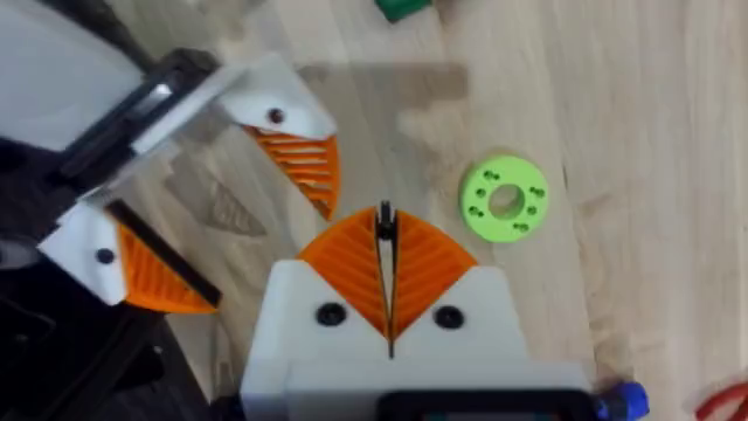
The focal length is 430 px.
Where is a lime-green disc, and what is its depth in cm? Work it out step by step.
Pixel: (503, 223)
Edges: (504, 154), (504, 241)
Apparent size = 241 - 154 = 87 px
True size ≈ 8.9 cm
Distance = focal length * true size / apparent size = 430 * 8.9 / 87 = 44.0 cm
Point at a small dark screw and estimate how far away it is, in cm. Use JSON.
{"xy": [331, 311], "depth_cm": 14.0}
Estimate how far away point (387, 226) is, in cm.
18.4
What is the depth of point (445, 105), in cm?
41.3
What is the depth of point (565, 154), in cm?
43.9
